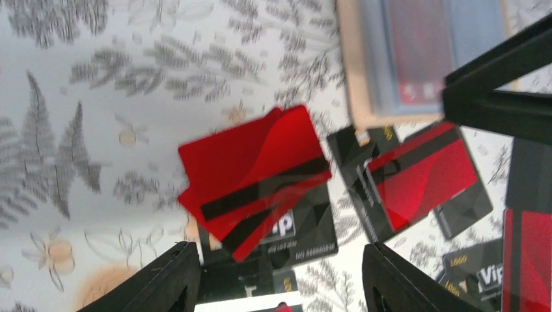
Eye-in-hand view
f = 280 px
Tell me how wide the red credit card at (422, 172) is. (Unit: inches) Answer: 2.2 in
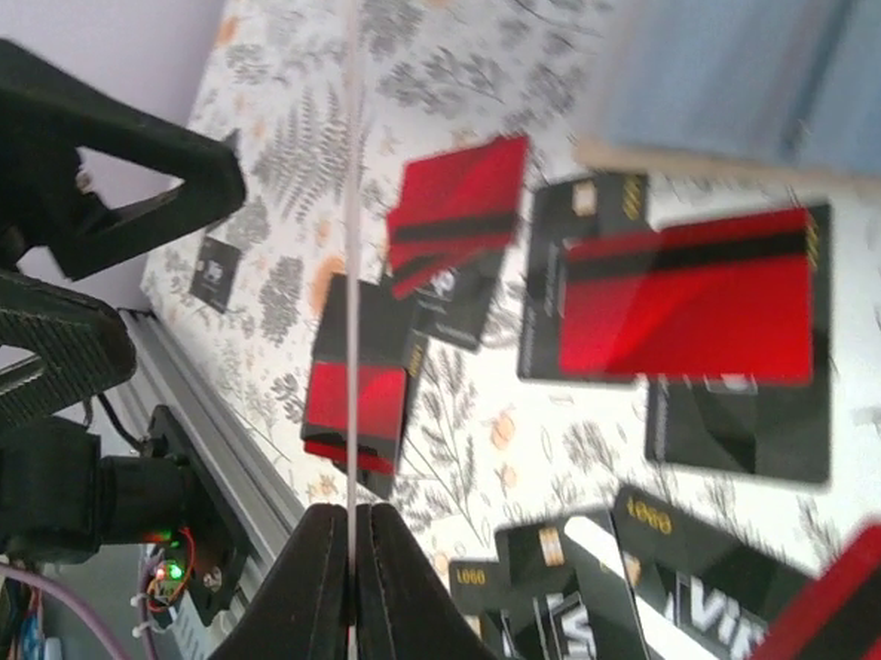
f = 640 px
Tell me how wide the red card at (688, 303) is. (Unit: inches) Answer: 2.1 in
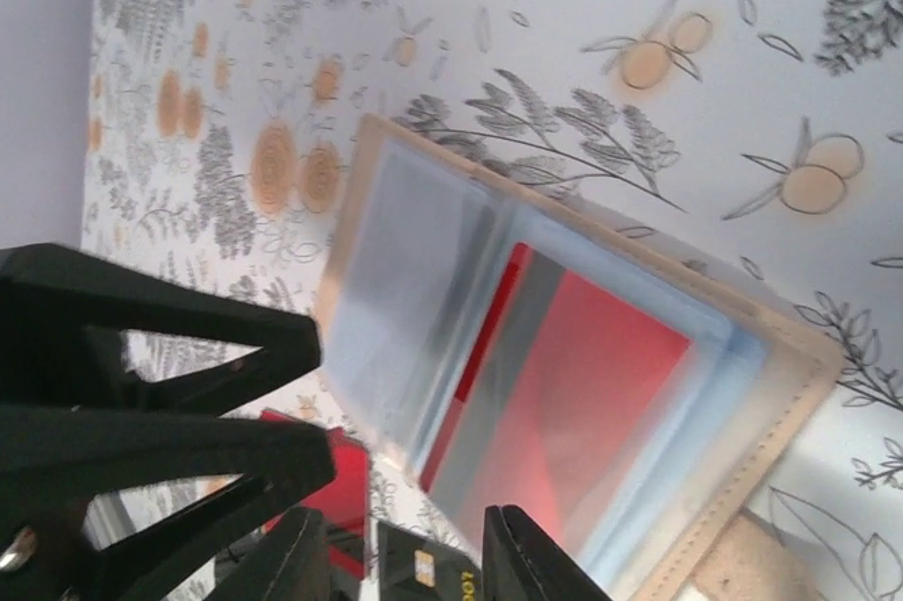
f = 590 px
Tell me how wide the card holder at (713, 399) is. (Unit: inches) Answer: 3.7 in
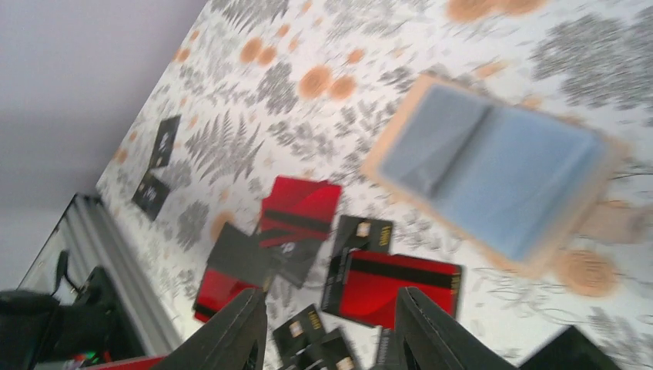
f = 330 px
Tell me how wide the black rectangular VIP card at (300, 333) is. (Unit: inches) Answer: 1.1 in
